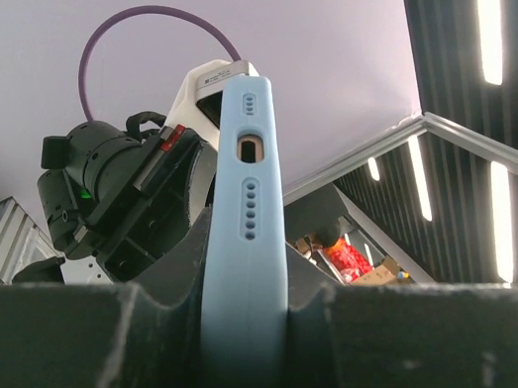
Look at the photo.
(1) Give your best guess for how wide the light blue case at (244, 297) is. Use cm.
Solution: 1.4 centimetres
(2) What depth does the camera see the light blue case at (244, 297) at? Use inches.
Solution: Its depth is about 2.5 inches.
